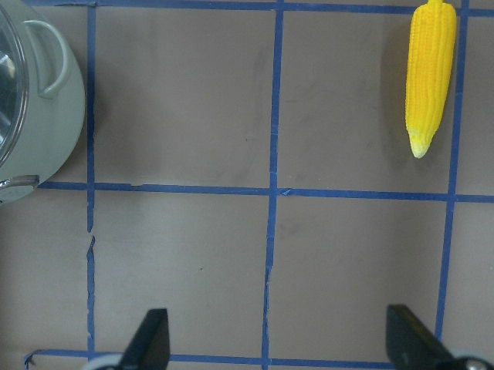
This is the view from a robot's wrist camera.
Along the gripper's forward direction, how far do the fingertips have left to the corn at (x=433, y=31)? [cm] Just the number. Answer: 28.2
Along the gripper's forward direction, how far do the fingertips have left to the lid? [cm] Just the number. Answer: 19.0
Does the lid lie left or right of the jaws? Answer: left
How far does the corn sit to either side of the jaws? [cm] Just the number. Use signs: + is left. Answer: -20.1
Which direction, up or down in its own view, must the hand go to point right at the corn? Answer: up
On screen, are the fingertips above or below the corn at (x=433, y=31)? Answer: below
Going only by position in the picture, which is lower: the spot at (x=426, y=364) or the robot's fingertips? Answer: the spot at (x=426, y=364)
